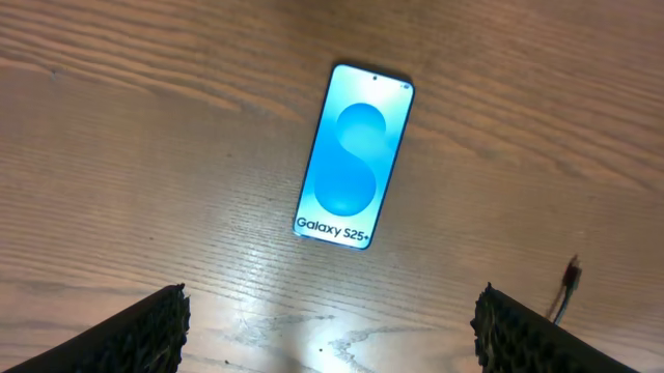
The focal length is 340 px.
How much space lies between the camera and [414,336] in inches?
13.73

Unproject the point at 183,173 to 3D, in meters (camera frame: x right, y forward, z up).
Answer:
(-0.137, 0.303, 0.012)

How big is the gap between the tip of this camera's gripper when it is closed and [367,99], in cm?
22.7

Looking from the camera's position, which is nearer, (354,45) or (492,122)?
(354,45)

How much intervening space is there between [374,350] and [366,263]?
0.098 metres

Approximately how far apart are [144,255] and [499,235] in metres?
0.343

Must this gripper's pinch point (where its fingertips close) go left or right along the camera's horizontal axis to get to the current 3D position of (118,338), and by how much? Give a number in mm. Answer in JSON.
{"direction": "left", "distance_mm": 42}

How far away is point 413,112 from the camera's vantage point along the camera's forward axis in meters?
0.305

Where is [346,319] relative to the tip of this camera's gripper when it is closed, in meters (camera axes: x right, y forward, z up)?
(0.012, 0.245, -0.101)

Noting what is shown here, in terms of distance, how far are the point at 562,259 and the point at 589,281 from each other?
0.042 m

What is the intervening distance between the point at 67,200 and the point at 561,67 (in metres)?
0.465

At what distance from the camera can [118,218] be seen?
307 millimetres

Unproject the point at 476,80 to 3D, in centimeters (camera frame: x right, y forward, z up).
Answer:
(12.8, 30.3, 9.7)

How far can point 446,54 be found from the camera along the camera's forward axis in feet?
0.975

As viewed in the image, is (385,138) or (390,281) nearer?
(385,138)

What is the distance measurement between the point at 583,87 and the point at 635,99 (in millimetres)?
54

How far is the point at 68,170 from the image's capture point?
29.6 cm

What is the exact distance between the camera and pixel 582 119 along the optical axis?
316mm

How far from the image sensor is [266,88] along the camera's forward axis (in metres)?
0.293

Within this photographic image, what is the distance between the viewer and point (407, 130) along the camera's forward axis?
0.308m

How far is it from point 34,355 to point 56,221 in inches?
5.59

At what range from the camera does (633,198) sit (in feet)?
1.097

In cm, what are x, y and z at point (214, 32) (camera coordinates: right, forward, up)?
(-10.2, 28.2, 13.0)

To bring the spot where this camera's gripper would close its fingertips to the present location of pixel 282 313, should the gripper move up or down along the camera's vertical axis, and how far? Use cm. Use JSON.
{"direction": "down", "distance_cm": 9.2}

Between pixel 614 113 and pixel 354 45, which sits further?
pixel 614 113
